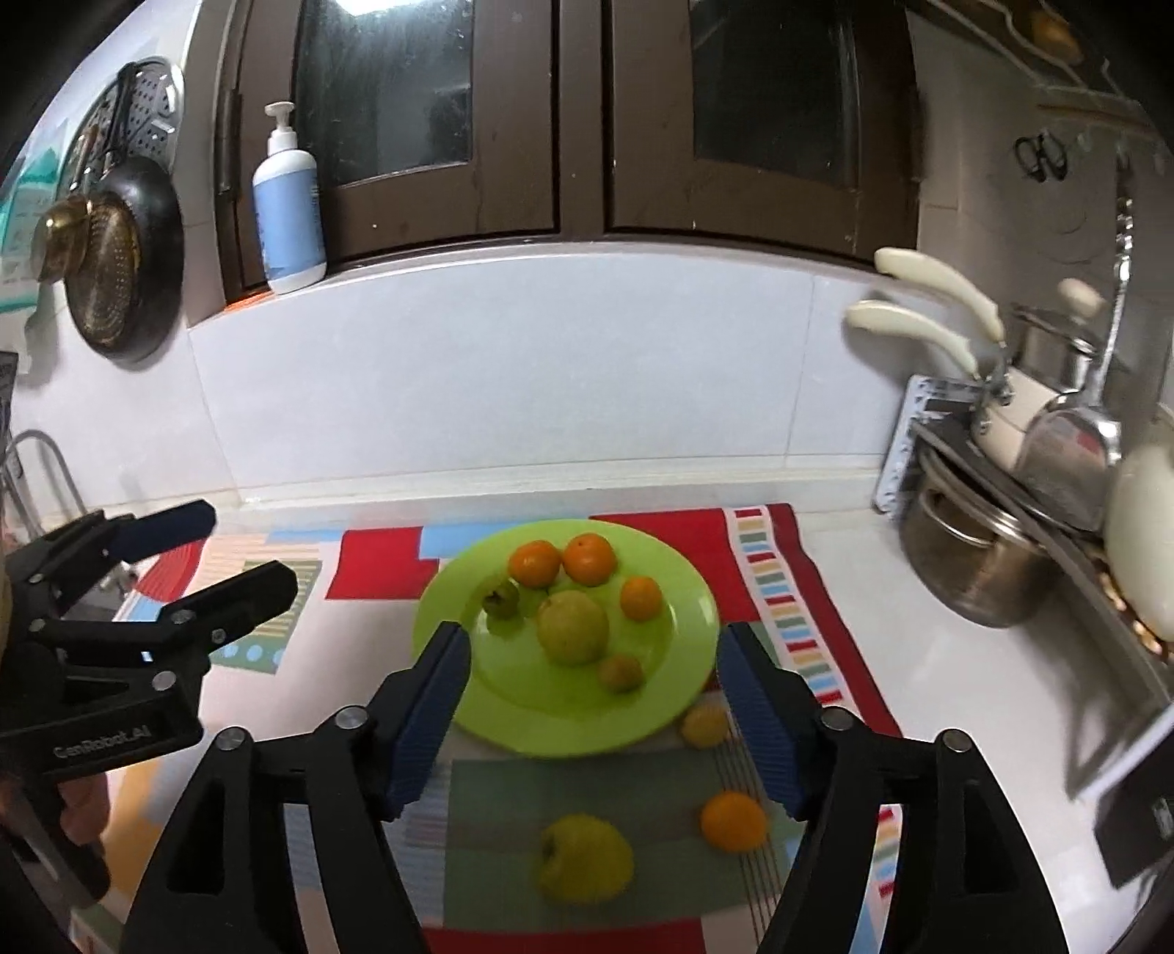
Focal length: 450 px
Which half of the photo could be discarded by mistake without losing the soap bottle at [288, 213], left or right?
right
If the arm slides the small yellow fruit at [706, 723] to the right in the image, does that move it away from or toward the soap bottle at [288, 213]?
away from
